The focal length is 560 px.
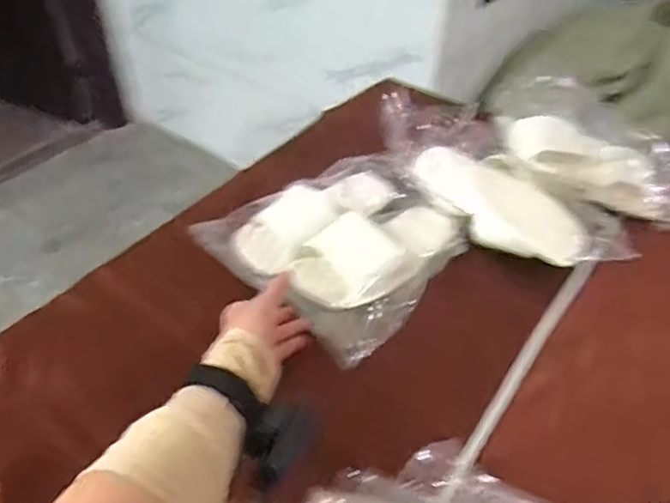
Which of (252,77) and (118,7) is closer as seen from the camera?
(118,7)

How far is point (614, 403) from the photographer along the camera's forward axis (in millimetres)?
561

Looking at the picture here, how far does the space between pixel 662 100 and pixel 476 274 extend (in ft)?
4.60

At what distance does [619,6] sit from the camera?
1.58 meters

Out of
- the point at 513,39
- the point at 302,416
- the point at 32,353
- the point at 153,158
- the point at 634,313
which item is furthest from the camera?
the point at 153,158

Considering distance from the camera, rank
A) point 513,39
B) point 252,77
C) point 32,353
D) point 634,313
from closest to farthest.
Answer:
1. point 32,353
2. point 634,313
3. point 513,39
4. point 252,77

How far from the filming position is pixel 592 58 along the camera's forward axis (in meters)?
1.62

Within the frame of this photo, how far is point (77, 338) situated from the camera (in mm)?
612

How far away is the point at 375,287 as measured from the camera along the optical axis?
23.47 inches

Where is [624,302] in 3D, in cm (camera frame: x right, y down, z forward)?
(34.7, 6.1, 67.6)

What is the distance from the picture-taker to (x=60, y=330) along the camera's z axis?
0.61 m

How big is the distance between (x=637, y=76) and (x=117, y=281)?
1471mm

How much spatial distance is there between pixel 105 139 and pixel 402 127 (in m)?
1.63

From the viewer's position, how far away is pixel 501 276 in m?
0.69

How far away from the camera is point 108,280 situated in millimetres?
653

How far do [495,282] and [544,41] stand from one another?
48.50 inches

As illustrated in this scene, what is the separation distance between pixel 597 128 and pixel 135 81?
1927 millimetres

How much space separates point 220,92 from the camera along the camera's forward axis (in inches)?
96.79

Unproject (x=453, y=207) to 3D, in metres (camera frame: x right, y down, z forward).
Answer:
(0.152, -0.057, 0.721)

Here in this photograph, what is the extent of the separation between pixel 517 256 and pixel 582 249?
75 millimetres

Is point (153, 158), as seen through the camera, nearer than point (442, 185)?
No

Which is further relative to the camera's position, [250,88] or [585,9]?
[250,88]

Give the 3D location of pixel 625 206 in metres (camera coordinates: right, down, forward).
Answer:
(0.367, -0.057, 0.711)
